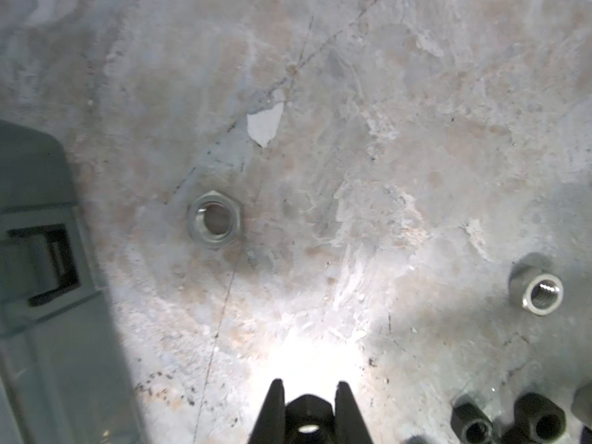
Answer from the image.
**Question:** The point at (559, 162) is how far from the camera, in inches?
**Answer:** 5.4 inches

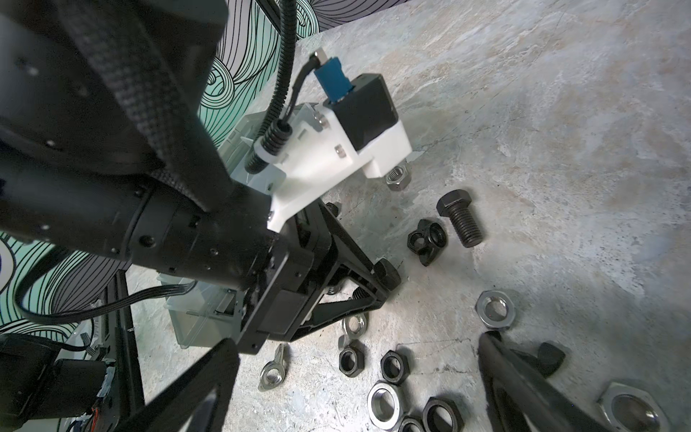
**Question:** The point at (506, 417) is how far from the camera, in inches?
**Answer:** 3.1 inches

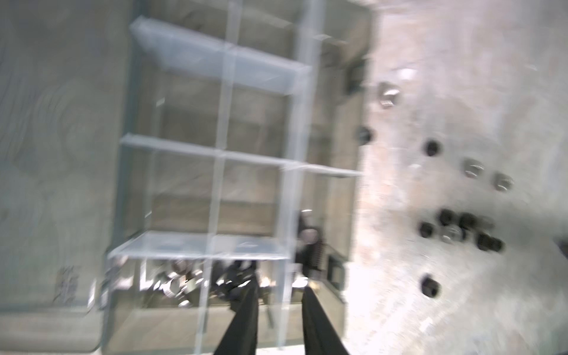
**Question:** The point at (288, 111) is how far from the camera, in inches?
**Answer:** 8.5 inches

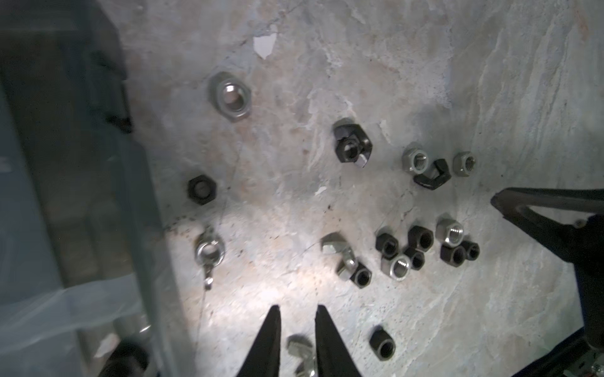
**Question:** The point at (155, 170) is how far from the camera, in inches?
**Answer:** 5.7 inches

